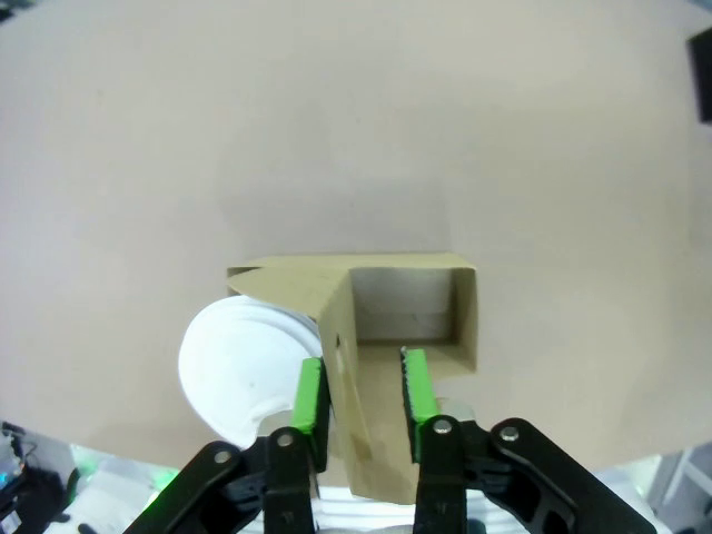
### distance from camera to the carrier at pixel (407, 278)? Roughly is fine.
37cm

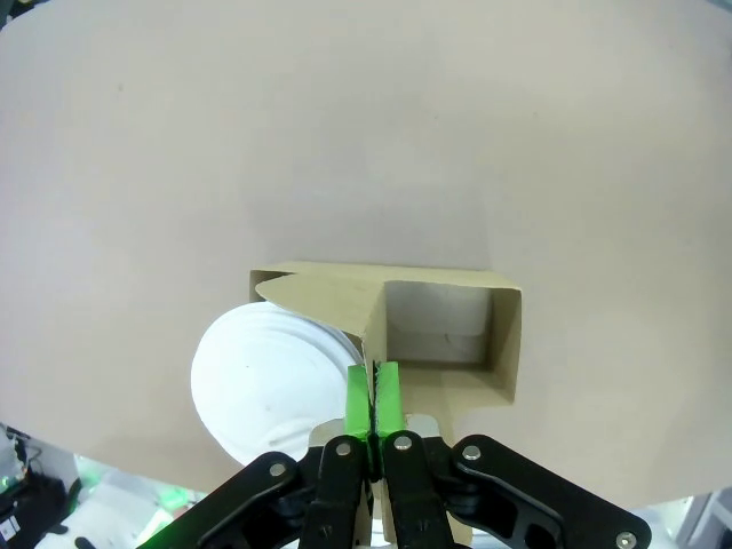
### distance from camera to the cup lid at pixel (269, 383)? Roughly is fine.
20cm

